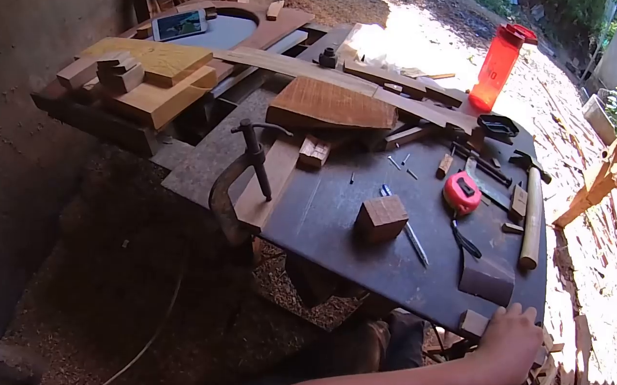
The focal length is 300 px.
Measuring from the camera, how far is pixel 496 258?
1.256 feet

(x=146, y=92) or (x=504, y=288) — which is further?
(x=146, y=92)

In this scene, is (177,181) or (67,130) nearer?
(177,181)

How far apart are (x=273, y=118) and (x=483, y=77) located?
0.527 m

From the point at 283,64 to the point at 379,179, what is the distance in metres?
0.311

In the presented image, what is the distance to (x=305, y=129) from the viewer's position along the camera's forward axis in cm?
45.1

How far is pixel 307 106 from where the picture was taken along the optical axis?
0.455 m

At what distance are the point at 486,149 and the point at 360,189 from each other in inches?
12.99

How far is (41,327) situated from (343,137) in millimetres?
1194

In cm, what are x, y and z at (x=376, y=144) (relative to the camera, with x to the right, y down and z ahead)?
(11.3, -8.2, 48.6)

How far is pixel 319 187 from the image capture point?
43.0 cm

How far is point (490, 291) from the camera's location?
0.353 m

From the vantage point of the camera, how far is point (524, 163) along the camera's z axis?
1.793 ft

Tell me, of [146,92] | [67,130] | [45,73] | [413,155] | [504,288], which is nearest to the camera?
[504,288]

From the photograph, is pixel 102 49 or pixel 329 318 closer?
pixel 102 49

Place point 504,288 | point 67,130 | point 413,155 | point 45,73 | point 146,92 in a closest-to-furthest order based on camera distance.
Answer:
1. point 504,288
2. point 146,92
3. point 413,155
4. point 45,73
5. point 67,130

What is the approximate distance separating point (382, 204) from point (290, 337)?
2.433 feet

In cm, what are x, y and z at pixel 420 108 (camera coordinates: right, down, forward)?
(21.5, -16.3, 52.5)

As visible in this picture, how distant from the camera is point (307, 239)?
38.3cm

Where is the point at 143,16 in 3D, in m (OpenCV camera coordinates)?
(-0.586, -0.697, 0.854)

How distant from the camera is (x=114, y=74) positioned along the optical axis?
1.344 ft

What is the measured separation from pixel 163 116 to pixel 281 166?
0.688 feet

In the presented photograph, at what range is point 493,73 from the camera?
22.12 inches
